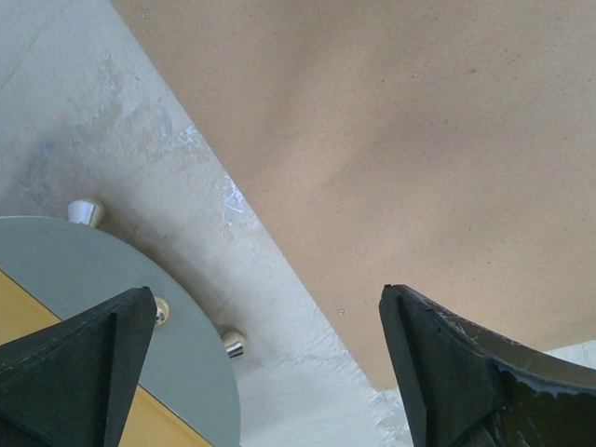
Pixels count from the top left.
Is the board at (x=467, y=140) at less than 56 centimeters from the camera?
yep

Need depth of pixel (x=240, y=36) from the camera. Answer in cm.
22.1 centimeters

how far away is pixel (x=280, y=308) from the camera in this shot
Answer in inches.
12.3 inches

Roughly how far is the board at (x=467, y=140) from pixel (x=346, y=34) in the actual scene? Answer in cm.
8.8 centimeters

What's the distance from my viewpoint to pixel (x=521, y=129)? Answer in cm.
21.8 centimeters

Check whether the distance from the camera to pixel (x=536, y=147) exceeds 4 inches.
yep

